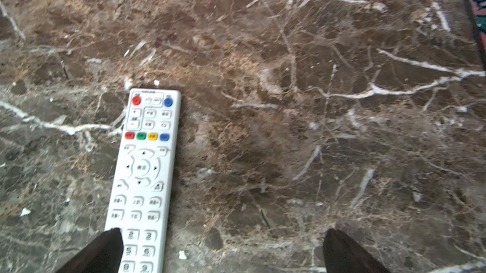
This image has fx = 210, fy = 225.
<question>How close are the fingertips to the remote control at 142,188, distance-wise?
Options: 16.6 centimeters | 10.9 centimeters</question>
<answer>10.9 centimeters</answer>
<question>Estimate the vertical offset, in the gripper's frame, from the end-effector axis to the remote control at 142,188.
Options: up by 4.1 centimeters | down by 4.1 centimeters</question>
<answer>down by 4.1 centimeters</answer>
